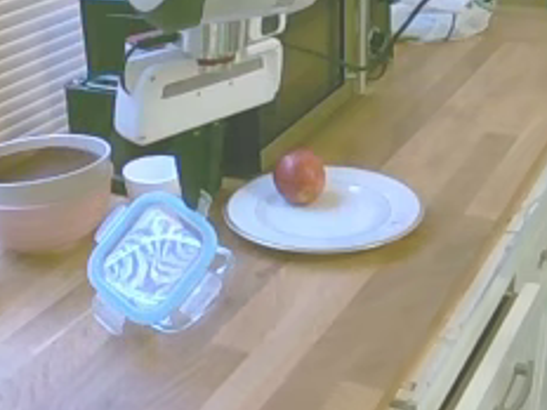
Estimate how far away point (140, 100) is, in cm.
84.0
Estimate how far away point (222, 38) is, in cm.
85.1
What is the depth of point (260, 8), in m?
0.753
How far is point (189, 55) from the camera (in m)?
0.859
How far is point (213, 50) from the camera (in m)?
0.854
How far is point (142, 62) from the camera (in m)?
0.841
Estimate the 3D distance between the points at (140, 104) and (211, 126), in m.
0.110
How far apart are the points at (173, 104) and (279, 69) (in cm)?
14.5
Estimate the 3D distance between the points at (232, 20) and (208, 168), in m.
0.227
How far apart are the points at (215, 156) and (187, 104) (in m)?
0.087
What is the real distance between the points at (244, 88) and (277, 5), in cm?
17.7
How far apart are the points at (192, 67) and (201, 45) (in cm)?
2.5
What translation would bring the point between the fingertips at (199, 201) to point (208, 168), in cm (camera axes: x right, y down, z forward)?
1.0, -3.3, -2.6
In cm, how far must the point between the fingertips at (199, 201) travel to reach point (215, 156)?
5.4
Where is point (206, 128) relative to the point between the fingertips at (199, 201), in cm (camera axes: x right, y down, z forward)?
0.7, -7.1, -5.2
